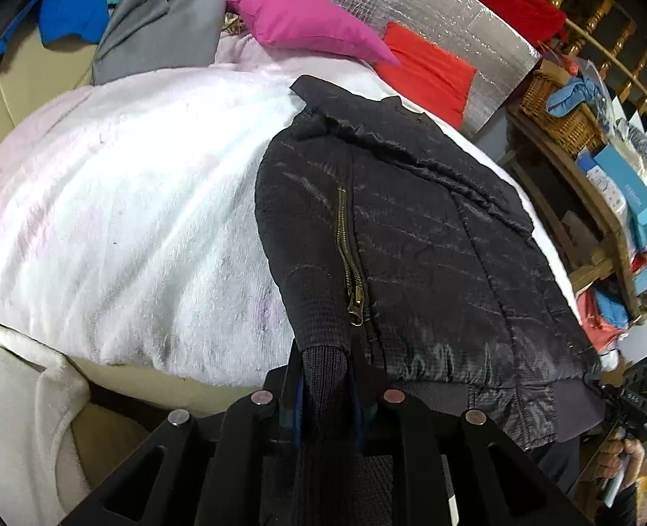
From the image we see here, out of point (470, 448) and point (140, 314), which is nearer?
point (470, 448)

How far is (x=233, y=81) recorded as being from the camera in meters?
0.366

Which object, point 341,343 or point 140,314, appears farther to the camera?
point 140,314

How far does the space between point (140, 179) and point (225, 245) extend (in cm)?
10.9

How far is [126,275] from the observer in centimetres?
15.0

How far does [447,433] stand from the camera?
0.200 feet

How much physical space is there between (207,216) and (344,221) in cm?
10.8

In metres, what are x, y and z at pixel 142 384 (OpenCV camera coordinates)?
(-0.126, 0.083, 0.142)

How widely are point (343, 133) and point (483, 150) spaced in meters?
1.209

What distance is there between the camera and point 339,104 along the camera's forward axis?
30.9 cm

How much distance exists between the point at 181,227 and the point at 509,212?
1.535 ft

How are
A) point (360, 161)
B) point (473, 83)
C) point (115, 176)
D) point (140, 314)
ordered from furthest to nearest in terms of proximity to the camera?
point (473, 83)
point (360, 161)
point (115, 176)
point (140, 314)

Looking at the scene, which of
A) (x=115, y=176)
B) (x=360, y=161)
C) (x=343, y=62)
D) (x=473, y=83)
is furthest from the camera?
(x=473, y=83)

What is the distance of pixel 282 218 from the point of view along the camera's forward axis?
0.527 ft

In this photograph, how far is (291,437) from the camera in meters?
0.063

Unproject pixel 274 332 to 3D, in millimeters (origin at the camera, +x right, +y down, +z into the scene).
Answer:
(-33, 46, 174)

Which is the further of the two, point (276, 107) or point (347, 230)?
point (276, 107)

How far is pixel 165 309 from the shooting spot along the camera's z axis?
0.499ft

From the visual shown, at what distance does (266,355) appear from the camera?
0.165 m

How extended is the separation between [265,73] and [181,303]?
53.7 cm

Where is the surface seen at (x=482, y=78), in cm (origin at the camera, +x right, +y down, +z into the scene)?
(67.0, -79.3, 79.2)

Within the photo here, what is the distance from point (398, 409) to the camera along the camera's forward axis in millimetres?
67

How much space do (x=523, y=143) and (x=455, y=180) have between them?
3.641 ft
